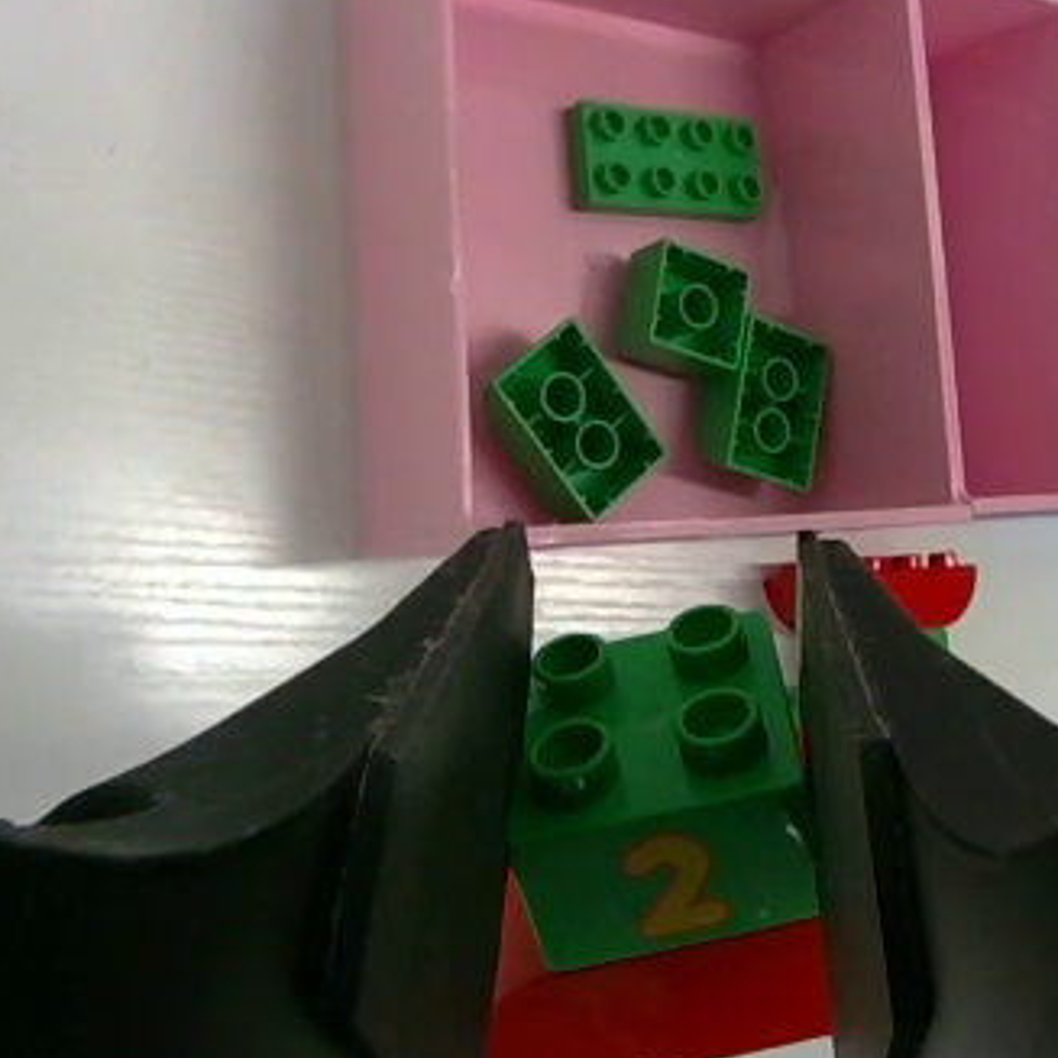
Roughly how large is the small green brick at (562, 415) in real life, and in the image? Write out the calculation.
Real size ≈ 4.6 cm
Edges: (522, 361), (622, 495)
Apparent size = sqrt((622 - 522)^2 + (495 - 361)^2) = 167 px
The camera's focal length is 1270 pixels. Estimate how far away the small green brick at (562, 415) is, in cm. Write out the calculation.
Distance = focal length * real size / apparent size = 1270 * 4.6 / 167 = 35.0 cm
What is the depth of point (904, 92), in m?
0.370
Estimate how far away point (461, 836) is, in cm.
10.5
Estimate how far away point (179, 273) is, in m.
0.309
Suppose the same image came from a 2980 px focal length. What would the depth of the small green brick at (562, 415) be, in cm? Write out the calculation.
Distance = focal length * real size / apparent size = 2980 * 4.6 / 167 = 82.1 cm
